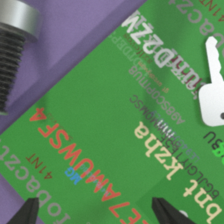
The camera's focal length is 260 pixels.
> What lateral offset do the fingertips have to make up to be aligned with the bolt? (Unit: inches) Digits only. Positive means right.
-1.8
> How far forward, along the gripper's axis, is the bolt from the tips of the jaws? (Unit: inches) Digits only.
1.3
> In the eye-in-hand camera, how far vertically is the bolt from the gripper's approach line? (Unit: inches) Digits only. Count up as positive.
2.7
